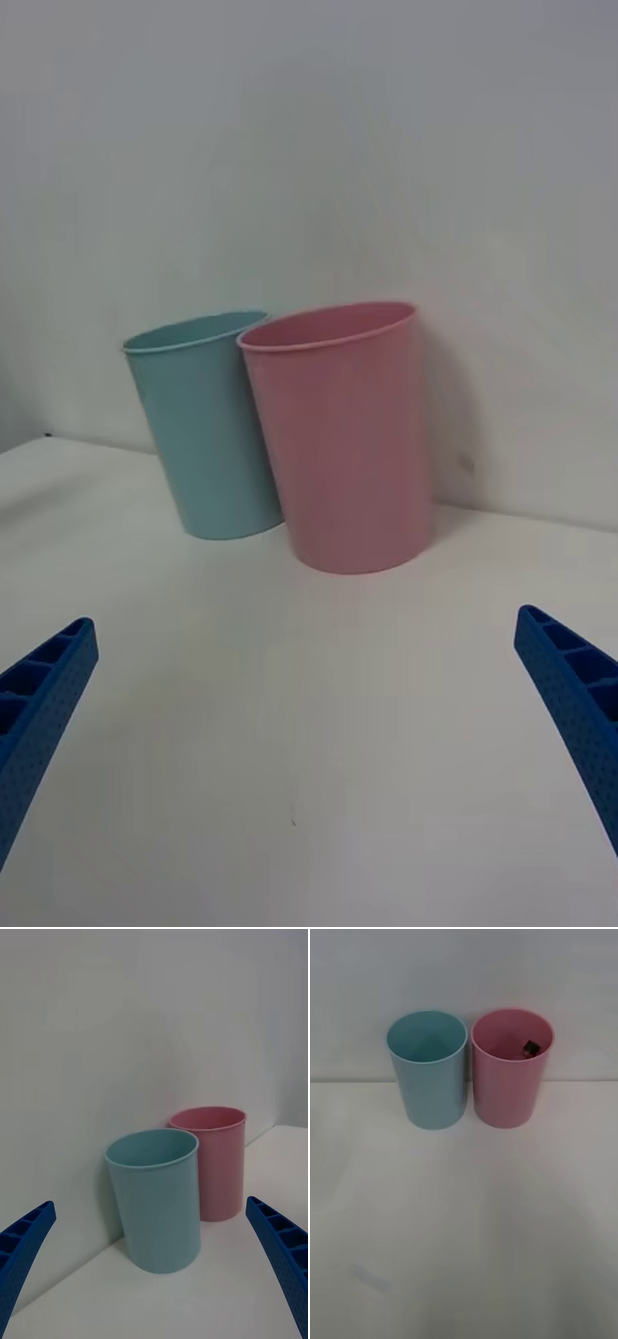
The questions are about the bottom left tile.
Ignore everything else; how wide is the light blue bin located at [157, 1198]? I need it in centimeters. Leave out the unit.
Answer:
14.5
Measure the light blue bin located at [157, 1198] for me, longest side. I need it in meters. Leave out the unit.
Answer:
0.266
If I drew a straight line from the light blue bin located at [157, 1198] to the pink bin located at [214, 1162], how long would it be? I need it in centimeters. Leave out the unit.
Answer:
16.5
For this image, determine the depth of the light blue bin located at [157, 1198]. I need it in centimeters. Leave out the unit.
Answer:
39.6
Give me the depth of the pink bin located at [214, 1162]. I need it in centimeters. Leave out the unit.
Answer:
50.5
